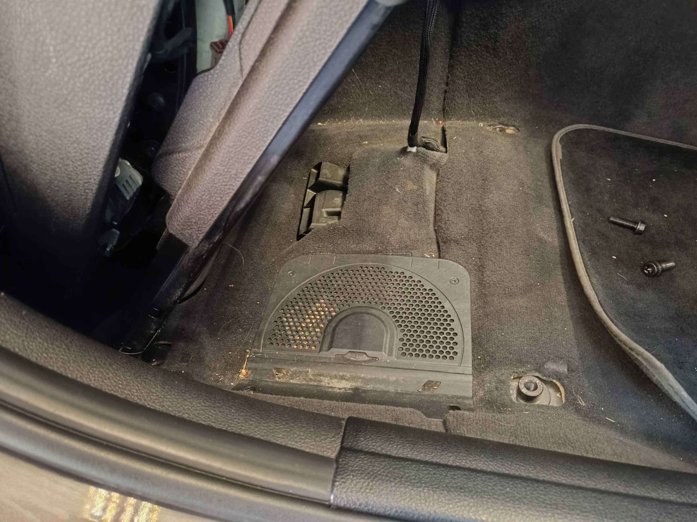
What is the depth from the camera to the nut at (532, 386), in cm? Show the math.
Edges: (517, 388), (543, 388)
Physical size across the view ≈ 2.5 cm
Size in pixels = 543 − 517 = 26 px
Focal length ≈ 480 px
Depth = focal length × physical size / size in pixels = 480 × 2.5 / 26 = 46.2 cm
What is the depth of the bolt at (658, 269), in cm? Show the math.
Edges: (642, 270), (675, 266)
Physical size across the view ≈ 3.6 cm
Size in pixels = √((675 − 642)² + (270 − 266)²) = 33 px
Depth = focal length × physical size / size in pixels = 480 × 3.6 / 33 = 52.4 cm
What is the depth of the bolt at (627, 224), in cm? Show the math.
Edges: (608, 220), (645, 227)
Physical size across the view ≈ 4.5 cm
Size in pixels = √((645 − 608)² + (227 − 220)²) = 38 px
Depth = focal length × physical size / size in pixels = 480 × 4.5 / 38 = 56.8 cm
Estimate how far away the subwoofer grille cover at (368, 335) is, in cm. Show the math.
Edges: (246, 361), (472, 392)
Physical size across the view ≈ 24.9 cm
Size in pixels = √((472 − 246)² + (392 − 361)²) = 228 px
Depth = focal length × physical size / size in pixels = 480 × 24.9 / 228 = 52.4 cm
